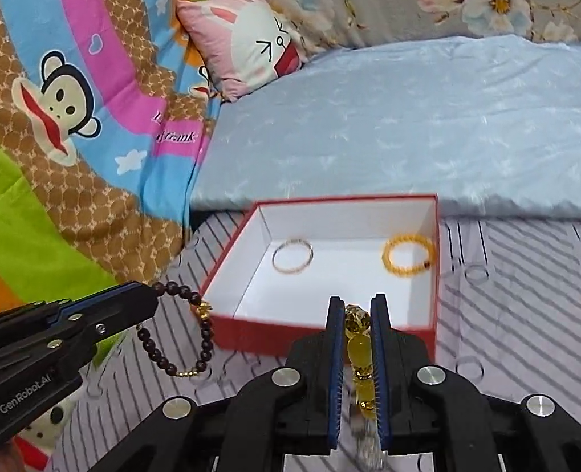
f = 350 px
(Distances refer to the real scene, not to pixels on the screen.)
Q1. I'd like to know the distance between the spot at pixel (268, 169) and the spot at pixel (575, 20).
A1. 1.020 m

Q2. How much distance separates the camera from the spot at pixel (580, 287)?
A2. 0.273 m

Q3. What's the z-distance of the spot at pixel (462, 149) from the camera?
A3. 0.471 m

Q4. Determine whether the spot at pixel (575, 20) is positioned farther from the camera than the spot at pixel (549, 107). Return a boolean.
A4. true

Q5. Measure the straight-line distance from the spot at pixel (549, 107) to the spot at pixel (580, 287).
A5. 0.441 m

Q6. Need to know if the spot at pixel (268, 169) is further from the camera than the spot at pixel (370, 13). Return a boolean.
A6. false

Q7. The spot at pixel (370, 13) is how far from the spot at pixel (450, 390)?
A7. 1.159 m

